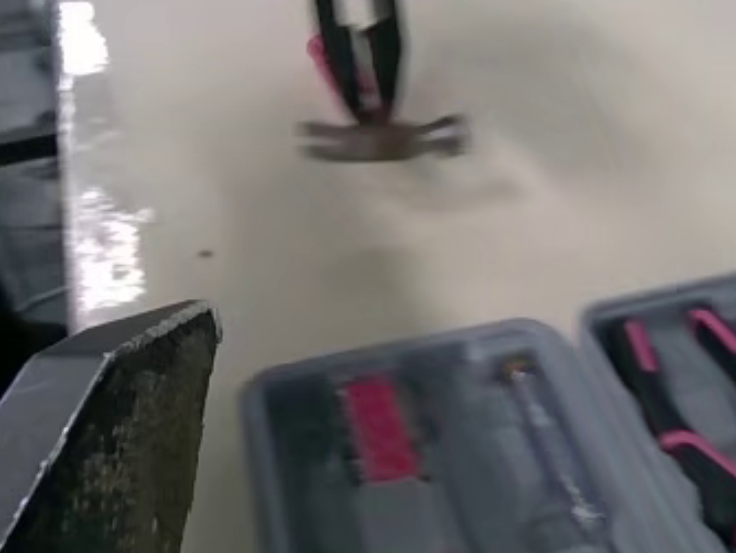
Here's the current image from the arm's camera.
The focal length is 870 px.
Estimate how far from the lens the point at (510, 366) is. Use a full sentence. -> The point at (510, 366) sits 313 mm from the camera.
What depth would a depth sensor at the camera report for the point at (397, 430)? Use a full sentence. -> Along the camera's viewing axis, the point at (397, 430) is 293 mm out.
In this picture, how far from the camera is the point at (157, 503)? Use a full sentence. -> From where the picture was taken, the point at (157, 503) is about 82 mm away.
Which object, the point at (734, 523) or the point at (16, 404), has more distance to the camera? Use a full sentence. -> Of the point at (734, 523) and the point at (16, 404), the one farther from the camera is the point at (734, 523).
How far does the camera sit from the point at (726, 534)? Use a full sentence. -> In this image, the depth of the point at (726, 534) is roughly 253 mm.
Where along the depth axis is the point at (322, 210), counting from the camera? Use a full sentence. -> The distance from the camera to the point at (322, 210) is 415 mm.
